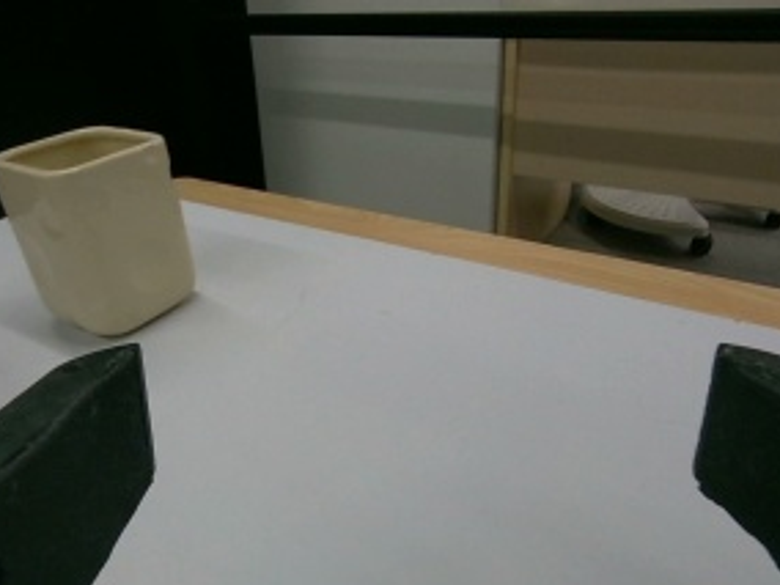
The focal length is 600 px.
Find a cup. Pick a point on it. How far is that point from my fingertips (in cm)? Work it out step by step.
Where the fingertips would meet: pixel (417, 363), depth ~ 11.2 cm
Cup: pixel (86, 188), depth ~ 31.5 cm
Ahead = object depth - fingertip depth = 31.5 - 11.2 = 20.3 cm
Right of the fingertips ~ -15.9 cm
Down from the fingertips ~ -8.1 cm
Distance = sqrt(ahead**2 + right**2 + down**2) = sqrt(20.3**2 + (-15.9)**2 + (-8.1)**2) = 27.0 cm
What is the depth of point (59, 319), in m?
0.394
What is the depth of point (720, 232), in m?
1.845
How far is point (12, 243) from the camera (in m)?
0.514
